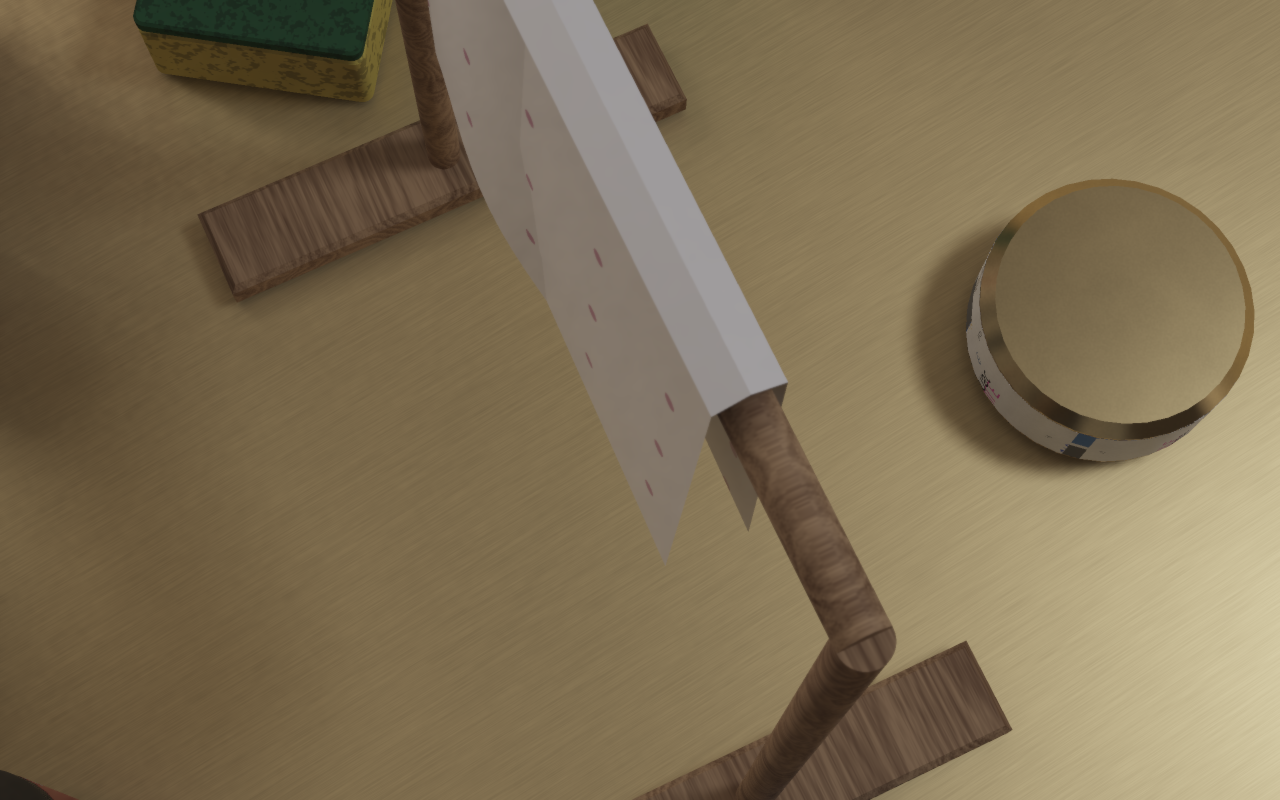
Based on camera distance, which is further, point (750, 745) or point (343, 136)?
point (343, 136)

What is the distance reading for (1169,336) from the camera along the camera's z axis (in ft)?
2.122

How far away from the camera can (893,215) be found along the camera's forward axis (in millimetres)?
694

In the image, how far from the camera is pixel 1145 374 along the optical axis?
0.643 metres

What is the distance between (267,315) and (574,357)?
0.224m

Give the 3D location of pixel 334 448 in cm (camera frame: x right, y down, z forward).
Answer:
(-9.7, 1.5, 66.9)

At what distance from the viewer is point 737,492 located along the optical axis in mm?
475

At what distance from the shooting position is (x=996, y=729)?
636 mm

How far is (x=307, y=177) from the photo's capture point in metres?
0.681

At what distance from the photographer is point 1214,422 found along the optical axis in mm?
676

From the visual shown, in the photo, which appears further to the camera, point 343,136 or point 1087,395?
point 343,136

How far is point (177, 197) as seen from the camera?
69.1 centimetres

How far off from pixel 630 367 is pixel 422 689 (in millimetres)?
260

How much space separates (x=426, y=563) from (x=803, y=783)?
135mm

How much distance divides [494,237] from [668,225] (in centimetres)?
32.4

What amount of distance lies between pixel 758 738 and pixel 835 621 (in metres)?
0.298

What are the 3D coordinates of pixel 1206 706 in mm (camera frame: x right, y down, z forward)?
(174, 94, 651)

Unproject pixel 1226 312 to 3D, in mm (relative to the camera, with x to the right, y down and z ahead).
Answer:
(180, -27, 649)

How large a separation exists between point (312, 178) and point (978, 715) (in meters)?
0.269

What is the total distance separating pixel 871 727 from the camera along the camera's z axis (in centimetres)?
63.5

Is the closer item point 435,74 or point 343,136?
point 435,74
